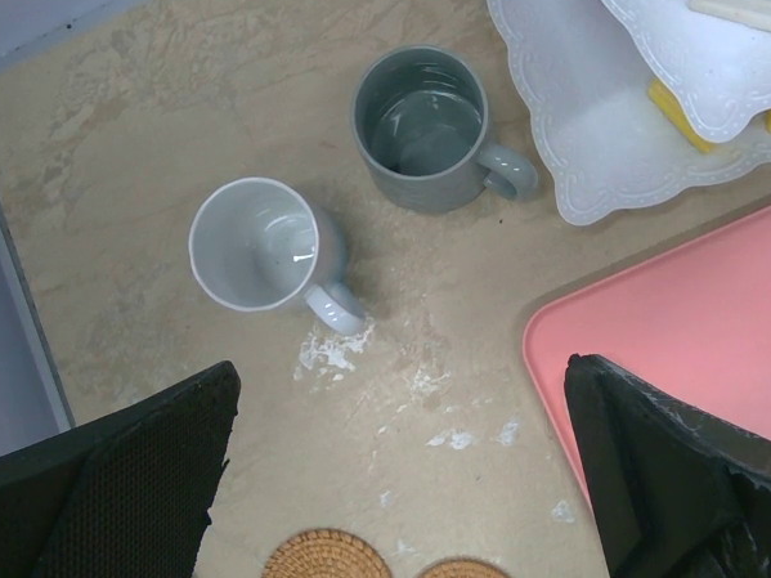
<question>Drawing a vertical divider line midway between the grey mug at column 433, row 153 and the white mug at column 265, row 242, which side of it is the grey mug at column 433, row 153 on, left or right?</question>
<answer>Right.</answer>
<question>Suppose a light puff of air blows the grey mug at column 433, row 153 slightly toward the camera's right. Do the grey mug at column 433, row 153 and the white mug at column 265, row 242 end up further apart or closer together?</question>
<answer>Further apart.</answer>
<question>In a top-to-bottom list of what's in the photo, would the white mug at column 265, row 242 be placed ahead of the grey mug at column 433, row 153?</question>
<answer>No.</answer>
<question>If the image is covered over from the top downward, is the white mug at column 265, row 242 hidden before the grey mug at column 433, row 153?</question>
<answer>No.</answer>
